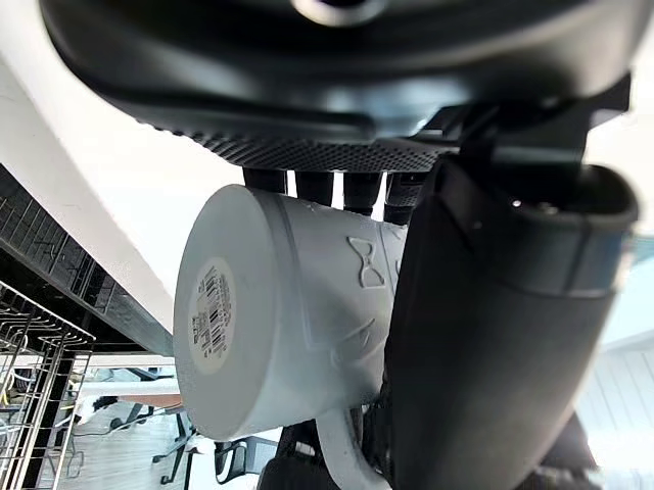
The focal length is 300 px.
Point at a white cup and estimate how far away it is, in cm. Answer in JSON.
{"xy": [276, 306], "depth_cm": 7.0}
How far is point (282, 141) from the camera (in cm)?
6.5
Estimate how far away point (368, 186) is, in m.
0.118
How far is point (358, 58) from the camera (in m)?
0.040
